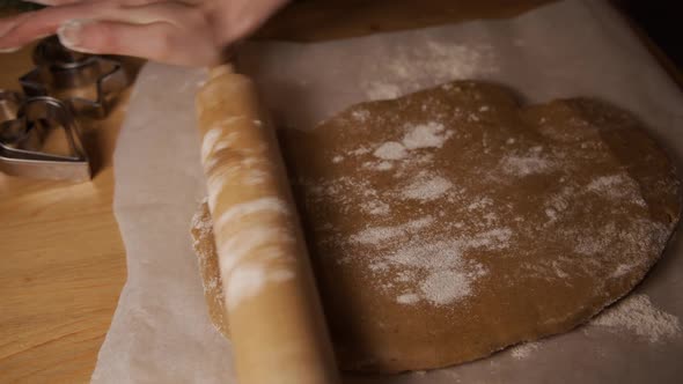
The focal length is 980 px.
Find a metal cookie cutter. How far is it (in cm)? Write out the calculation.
Position in the image: (74, 78)
Endpoints: (35, 67), (120, 90)
Apparent size = √((120 − 35)² + (90 − 67)²) = 88 px
Real size ≈ 6.5 cm
Depth = focal length × real size ÷ apparent size = 980 × 6.5 ÷ 88 = 72.4 cm
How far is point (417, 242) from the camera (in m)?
0.580
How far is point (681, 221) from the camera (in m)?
0.605
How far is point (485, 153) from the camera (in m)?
0.629
